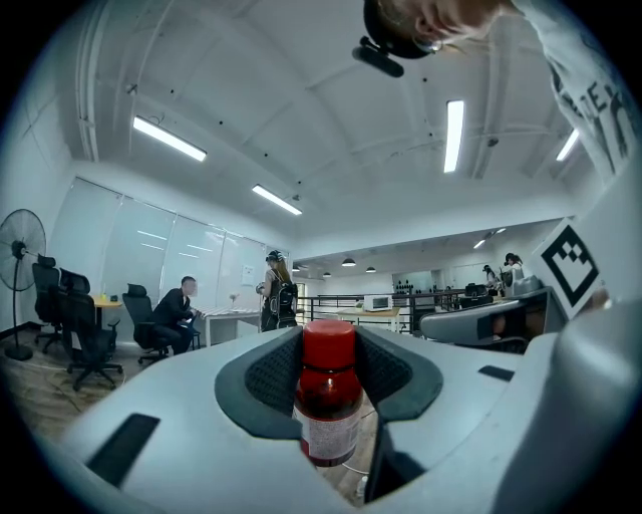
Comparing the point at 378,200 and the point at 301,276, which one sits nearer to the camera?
the point at 378,200

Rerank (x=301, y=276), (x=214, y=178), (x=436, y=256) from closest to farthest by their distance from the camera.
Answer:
(x=214, y=178) < (x=436, y=256) < (x=301, y=276)

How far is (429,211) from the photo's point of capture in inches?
116.54

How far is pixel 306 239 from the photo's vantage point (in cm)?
465.5

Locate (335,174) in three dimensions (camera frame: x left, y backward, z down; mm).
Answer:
(-277, -3335, -1939)

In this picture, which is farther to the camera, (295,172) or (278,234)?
(278,234)

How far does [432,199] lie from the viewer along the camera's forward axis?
9.689 feet

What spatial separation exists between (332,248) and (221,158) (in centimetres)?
341.0

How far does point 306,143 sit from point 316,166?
2.038 ft

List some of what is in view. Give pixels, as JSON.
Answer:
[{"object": "small bottle", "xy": [328, 403]}]

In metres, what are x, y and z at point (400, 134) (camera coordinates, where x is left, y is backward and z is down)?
(-1.412, -2.164, -2.243)

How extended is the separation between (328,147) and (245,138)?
63.79 inches

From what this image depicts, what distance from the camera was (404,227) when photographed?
10.545ft

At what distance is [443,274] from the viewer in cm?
523.1

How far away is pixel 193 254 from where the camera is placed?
2.382 meters

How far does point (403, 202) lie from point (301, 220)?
3.125m

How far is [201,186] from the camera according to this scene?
254.0 centimetres

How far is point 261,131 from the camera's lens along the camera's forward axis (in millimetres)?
2174
